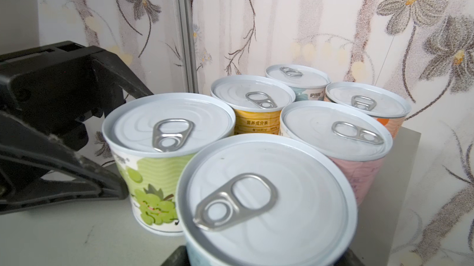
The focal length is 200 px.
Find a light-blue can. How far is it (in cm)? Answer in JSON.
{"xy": [266, 198], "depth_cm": 8.2}
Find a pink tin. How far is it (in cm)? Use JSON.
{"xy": [352, 139], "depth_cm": 13.0}
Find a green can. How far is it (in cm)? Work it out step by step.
Pixel: (161, 128)
Endpoints: (130, 201), (185, 92)
Apparent size = sqrt((185 - 130)^2 + (201 - 92)^2) = 122 px
True size ≈ 8.0 cm
Distance from the camera = focal length * true size / apparent size = 200 * 8.0 / 122 = 13.1 cm
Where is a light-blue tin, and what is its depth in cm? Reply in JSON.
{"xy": [307, 80], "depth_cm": 21.7}
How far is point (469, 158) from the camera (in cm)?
33.6
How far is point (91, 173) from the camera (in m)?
0.112
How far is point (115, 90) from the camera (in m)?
0.165
